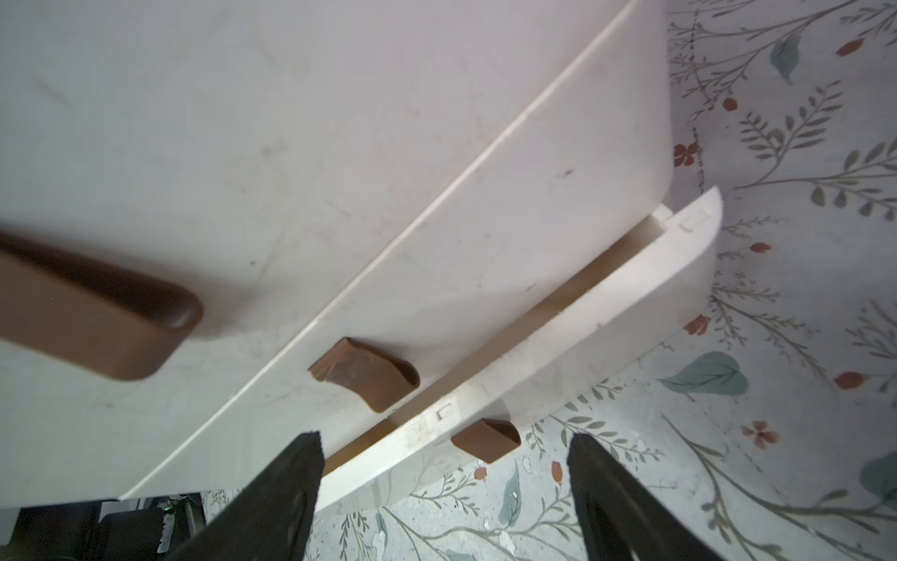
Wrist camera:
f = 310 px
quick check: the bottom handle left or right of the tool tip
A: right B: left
A
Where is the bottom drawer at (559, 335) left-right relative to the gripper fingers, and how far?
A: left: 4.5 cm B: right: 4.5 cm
B
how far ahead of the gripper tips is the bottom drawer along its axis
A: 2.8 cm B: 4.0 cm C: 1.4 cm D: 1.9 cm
B
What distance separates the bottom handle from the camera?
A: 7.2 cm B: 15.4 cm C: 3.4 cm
B
